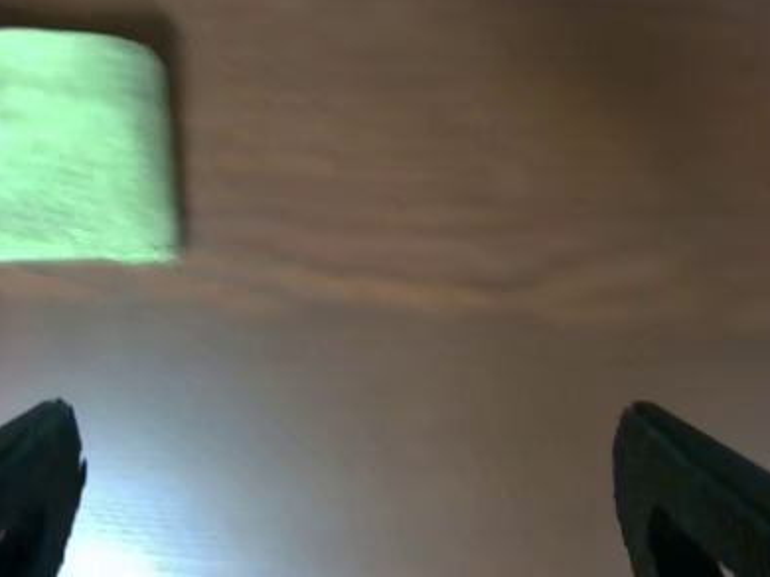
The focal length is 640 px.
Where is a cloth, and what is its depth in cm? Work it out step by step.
Location: (24, 105)
Edge pixels: (11, 28), (11, 259)
Size in the image = 259 - 28 = 231 px
Physical size ≈ 12.0 cm
Depth = focal length × physical size / size in the image = 640 × 12.0 / 231 = 33.2 cm
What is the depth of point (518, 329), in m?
0.38
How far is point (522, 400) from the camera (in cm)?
37.2
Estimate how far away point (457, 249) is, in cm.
37.8
